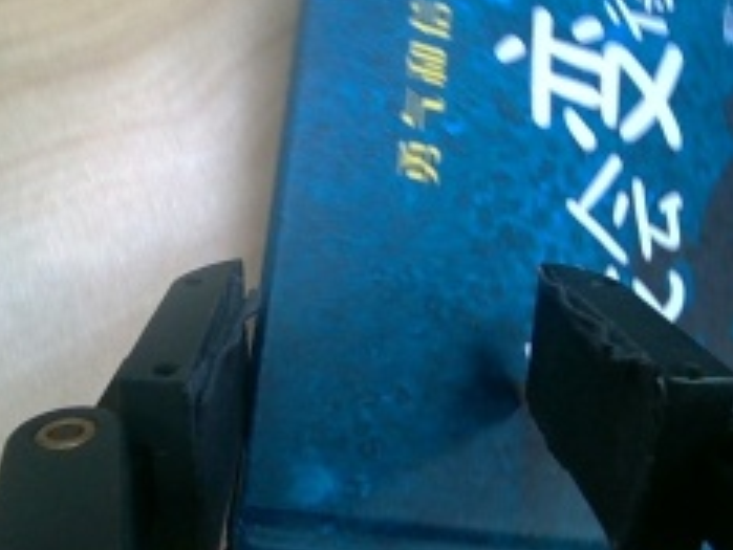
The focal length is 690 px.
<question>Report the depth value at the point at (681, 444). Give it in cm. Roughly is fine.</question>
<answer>~7 centimetres</answer>
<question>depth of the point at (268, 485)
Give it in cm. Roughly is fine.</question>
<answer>~9 centimetres</answer>
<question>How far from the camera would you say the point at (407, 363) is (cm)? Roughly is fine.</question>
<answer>~10 centimetres</answer>
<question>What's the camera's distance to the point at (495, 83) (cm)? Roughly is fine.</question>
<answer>~12 centimetres</answer>
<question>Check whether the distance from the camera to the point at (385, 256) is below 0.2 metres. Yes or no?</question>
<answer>yes</answer>
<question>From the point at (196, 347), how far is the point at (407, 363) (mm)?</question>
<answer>~35 millimetres</answer>
